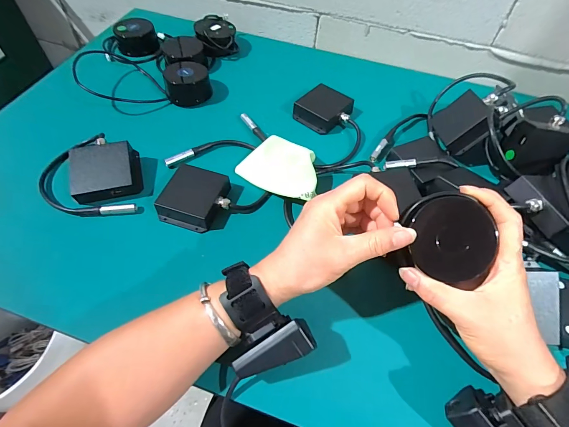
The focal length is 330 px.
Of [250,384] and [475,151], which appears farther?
[475,151]

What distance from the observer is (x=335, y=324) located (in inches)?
13.10

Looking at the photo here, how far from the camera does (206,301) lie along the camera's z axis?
0.884 ft

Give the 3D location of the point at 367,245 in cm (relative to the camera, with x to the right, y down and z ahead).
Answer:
(6.5, 2.5, 25.6)

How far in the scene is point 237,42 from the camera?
2.037 ft

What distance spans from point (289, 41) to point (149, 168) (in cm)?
38.1

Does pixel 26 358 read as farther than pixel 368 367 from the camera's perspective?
Yes

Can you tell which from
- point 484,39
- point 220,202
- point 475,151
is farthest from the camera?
point 484,39

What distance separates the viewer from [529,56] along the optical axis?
53.1 cm

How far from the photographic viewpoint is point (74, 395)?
9.67 inches

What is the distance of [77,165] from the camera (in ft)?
1.275

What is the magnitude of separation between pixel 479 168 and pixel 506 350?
30.1 centimetres

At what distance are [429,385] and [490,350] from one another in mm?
84

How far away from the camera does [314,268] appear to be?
0.259 meters

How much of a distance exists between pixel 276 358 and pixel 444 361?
0.167 m

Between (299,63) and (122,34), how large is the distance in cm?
30.5

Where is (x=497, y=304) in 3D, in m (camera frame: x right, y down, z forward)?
(0.163, 0.070, 0.250)

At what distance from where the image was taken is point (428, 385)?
30.8 cm

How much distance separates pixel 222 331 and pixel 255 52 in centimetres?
51.2

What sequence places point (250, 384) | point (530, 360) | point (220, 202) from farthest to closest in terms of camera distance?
point (220, 202) > point (250, 384) > point (530, 360)

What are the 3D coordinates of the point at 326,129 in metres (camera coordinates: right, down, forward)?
(0.062, -0.127, 0.492)

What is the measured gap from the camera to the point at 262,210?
421 mm

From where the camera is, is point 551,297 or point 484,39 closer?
point 551,297
